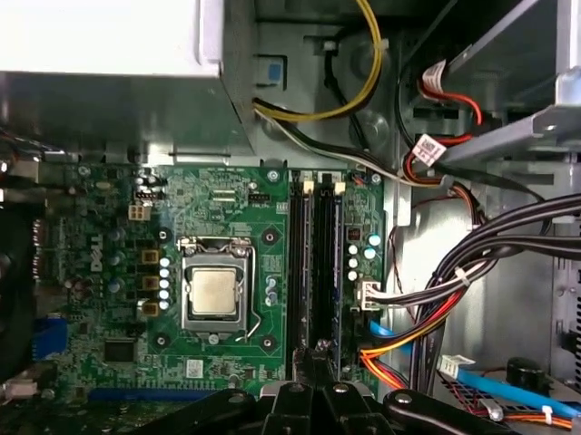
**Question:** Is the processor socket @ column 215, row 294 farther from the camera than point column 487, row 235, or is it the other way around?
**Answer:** processor socket @ column 215, row 294

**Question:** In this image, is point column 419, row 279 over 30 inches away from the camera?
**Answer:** no

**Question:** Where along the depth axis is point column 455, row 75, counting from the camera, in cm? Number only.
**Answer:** 19.9

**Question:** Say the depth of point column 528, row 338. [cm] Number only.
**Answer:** 28.1

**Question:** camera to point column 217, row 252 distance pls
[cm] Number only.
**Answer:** 25.1

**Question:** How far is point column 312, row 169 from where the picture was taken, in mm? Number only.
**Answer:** 256

